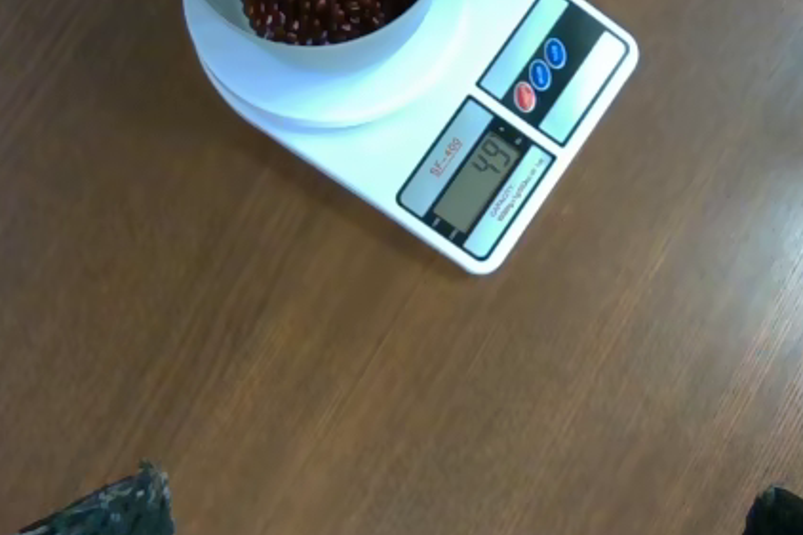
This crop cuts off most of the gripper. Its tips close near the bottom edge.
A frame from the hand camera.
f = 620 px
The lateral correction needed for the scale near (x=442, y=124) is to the left.
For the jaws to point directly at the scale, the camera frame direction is up.
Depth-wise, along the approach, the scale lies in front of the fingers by twenty-five centimetres.
